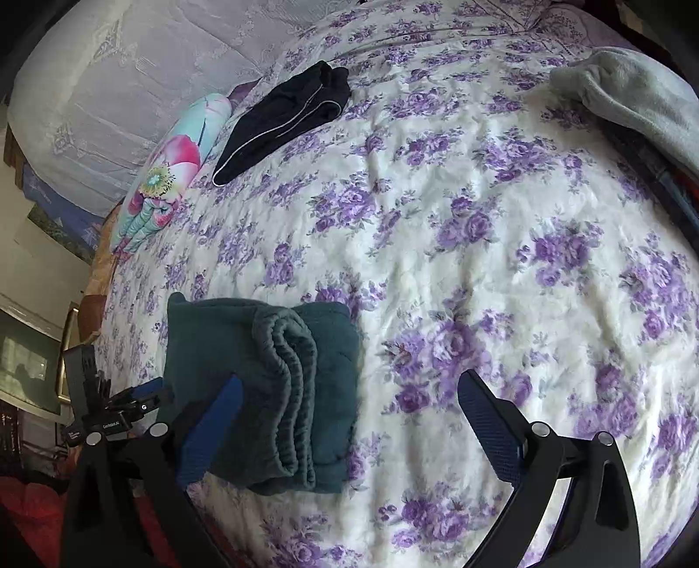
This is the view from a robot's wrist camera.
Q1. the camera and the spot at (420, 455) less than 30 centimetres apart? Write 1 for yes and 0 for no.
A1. 1

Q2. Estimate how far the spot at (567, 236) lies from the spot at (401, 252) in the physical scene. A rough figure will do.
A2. 12 centimetres

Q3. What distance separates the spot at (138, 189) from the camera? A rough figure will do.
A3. 41 centimetres

